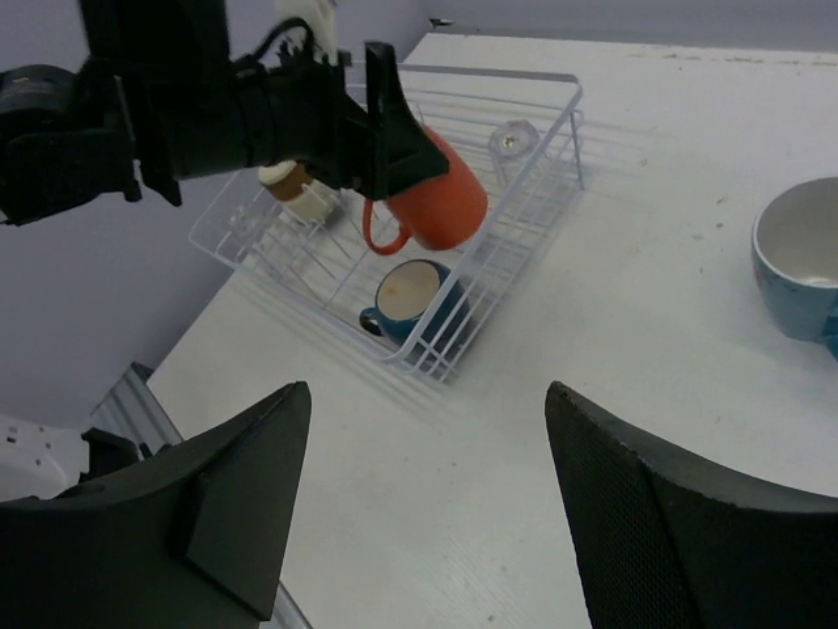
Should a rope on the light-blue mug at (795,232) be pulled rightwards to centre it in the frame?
no

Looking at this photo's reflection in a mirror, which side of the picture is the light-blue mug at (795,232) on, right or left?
left

